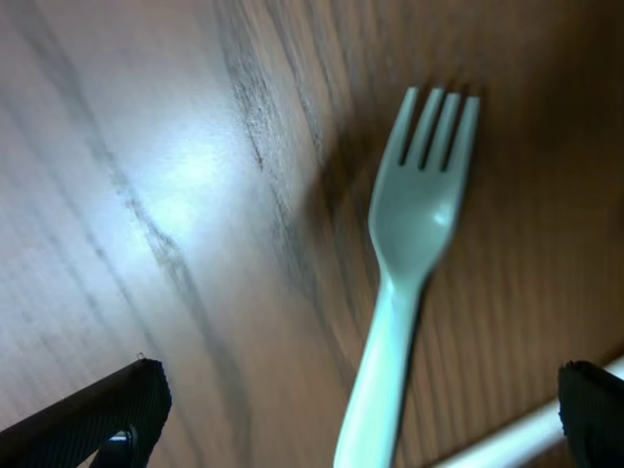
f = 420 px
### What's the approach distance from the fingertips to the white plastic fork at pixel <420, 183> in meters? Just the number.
0.048

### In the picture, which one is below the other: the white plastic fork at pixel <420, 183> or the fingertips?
the fingertips

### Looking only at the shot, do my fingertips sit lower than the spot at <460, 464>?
no

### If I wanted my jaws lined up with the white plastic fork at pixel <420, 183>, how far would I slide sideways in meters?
right: 0.019

